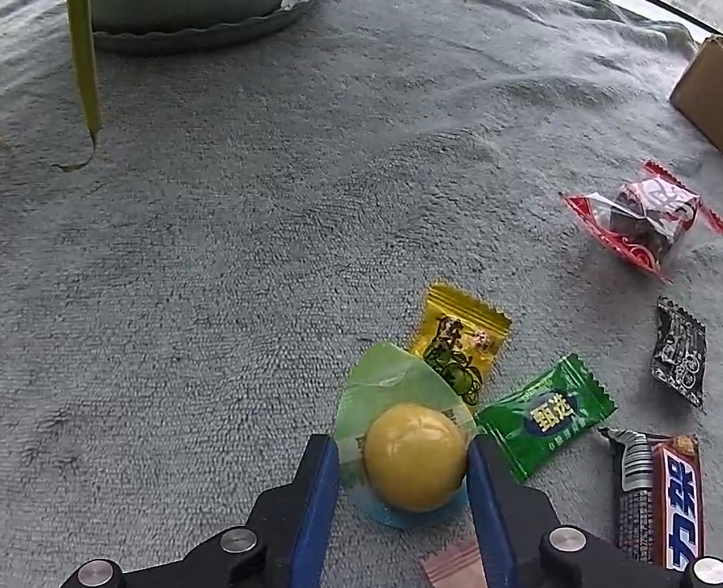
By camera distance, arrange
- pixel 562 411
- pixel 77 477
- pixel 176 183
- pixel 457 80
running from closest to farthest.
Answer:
pixel 77 477, pixel 562 411, pixel 176 183, pixel 457 80

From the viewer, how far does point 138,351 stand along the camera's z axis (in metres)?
0.130

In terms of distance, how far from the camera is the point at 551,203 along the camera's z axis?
7.48 inches

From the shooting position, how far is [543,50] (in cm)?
27.3

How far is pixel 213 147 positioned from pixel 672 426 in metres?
0.200

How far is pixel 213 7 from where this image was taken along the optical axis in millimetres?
197

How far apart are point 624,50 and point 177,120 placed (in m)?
0.337

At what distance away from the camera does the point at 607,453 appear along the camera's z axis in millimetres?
135

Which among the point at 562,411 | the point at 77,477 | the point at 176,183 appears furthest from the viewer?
the point at 176,183

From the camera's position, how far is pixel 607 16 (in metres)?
0.345

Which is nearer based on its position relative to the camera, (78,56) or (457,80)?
(78,56)

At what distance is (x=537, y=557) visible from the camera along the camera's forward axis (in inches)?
2.68

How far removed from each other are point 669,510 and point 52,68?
0.319 m

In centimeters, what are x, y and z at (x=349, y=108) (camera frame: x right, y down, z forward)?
(-0.6, -8.0, 20.0)

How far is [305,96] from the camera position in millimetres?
200

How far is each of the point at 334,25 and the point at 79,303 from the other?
0.646 feet

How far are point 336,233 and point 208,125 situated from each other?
75 millimetres

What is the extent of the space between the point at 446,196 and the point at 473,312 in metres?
0.058

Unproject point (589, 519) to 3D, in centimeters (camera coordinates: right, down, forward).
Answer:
(6.8, 6.7, 12.3)

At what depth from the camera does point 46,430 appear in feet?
0.368

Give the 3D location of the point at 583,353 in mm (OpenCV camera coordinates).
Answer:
(76, 20, 153)

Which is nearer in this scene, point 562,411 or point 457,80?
point 562,411

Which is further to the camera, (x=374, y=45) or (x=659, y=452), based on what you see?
(x=374, y=45)
